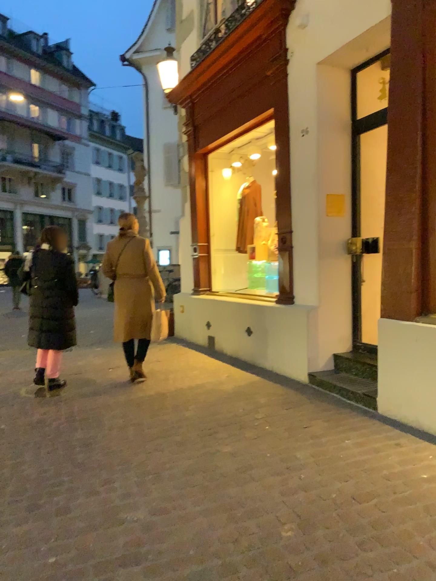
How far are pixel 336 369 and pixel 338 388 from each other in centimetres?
26

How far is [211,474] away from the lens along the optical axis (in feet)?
8.79

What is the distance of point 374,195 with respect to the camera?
4.63 meters

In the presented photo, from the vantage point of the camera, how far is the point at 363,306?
15.2ft

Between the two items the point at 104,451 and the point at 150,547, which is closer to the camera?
the point at 150,547

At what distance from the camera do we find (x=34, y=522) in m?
2.31

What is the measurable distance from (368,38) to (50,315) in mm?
3742

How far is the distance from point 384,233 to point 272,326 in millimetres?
1809

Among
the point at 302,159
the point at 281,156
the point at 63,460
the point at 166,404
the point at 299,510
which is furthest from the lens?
the point at 281,156

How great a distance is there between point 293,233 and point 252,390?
1.61 meters

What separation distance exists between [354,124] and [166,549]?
3962 millimetres

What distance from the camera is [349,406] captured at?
3.66m

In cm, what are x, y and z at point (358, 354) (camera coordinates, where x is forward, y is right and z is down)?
(448, 132, 65)

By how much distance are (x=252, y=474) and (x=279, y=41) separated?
4.26 metres

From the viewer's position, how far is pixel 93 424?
3.62 metres

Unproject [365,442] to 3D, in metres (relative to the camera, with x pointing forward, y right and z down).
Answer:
(2.98, 0.92, 0.98)

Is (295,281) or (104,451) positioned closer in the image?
(104,451)

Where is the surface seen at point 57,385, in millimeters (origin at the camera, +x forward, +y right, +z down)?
(4758, -1581, 1003)

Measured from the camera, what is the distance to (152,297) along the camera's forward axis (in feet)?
15.8

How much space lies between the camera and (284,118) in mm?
4910

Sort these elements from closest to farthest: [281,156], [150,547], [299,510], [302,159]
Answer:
[150,547]
[299,510]
[302,159]
[281,156]

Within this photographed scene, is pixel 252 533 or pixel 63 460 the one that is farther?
pixel 63 460

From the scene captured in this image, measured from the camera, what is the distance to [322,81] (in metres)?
4.32
